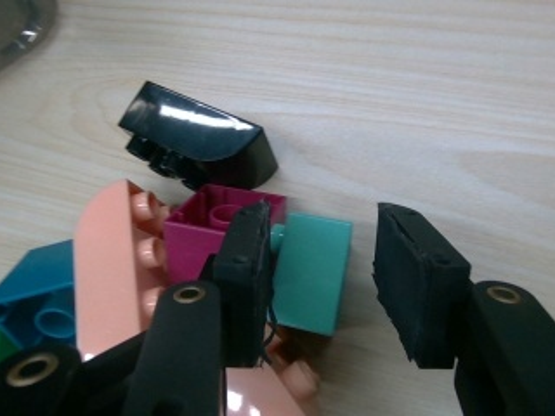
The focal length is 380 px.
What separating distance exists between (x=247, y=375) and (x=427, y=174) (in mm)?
95

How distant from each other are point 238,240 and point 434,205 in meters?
0.087

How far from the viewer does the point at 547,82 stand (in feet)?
0.465

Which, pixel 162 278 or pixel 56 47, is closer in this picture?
pixel 162 278

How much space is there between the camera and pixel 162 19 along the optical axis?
0.596 feet

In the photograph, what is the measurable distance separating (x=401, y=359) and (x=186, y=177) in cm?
9.2

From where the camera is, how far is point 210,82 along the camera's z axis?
0.167m

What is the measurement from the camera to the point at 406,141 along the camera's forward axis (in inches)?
5.69

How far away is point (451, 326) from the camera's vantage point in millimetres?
71

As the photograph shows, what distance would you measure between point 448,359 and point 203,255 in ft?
0.199

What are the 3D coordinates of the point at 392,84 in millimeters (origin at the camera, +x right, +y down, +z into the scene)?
(47, -51, 152)

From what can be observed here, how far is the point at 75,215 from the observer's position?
159 mm

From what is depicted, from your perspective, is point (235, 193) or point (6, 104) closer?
point (235, 193)

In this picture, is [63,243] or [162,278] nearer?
[162,278]

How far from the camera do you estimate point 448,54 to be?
0.152 m

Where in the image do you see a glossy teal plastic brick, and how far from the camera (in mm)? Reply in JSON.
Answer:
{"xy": [311, 271], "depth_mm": 88}

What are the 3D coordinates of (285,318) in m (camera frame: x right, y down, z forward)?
(0.002, 0.025, 0.086)

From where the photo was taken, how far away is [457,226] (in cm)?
13.2
